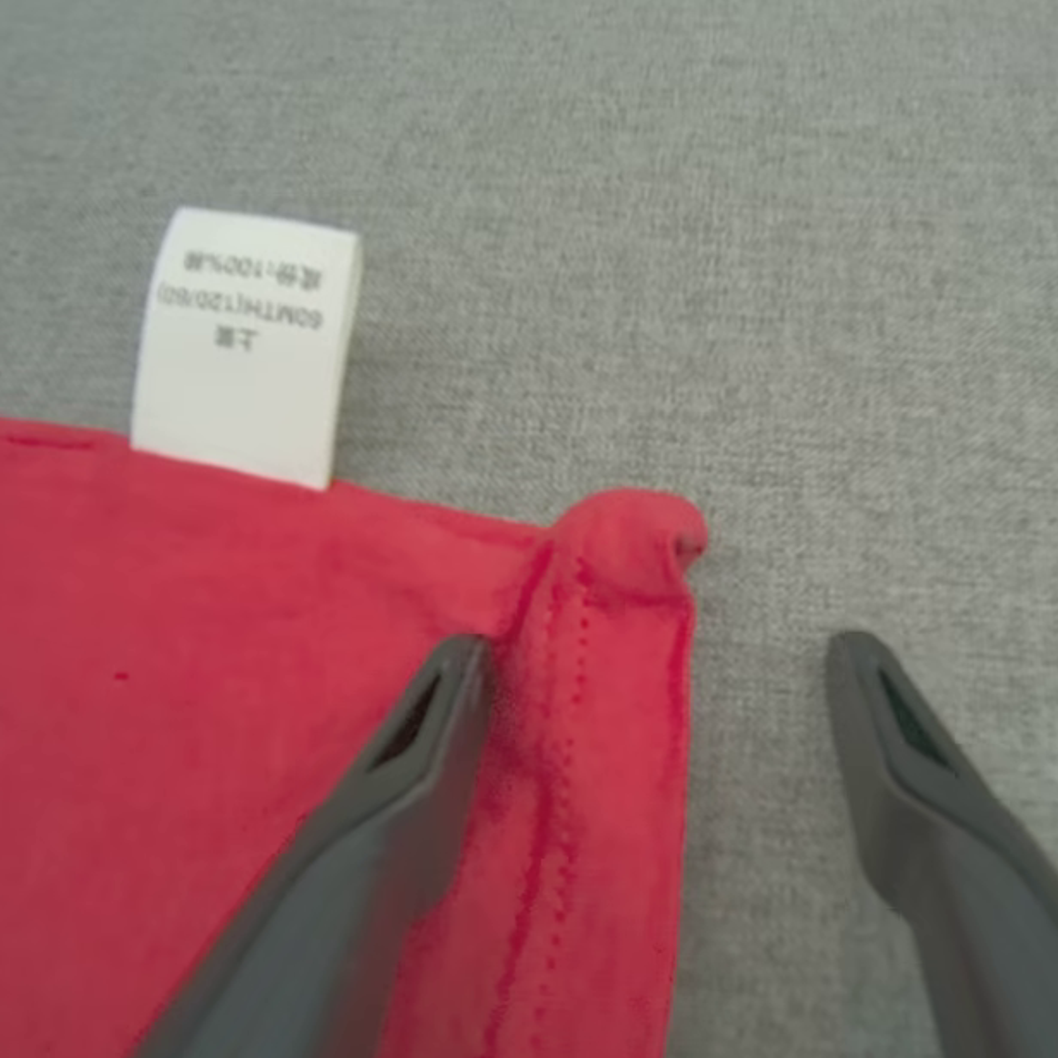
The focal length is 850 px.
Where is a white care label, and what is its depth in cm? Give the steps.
Position in the image: (249, 346)
Edge pixels: (226, 467), (263, 217)
Size in the image = sqrt((263 - 226)^2 + (467 - 217)^2) = 253 px
Actual size: about 3.1 cm
Distance from the camera = focal length * actual size / size in the image = 850 * 3.1 / 253 = 10.4 cm
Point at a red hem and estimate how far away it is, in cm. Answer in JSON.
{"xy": [591, 732], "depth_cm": 9.5}
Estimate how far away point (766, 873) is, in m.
0.091
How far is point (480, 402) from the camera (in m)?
0.120
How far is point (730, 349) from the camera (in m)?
0.125
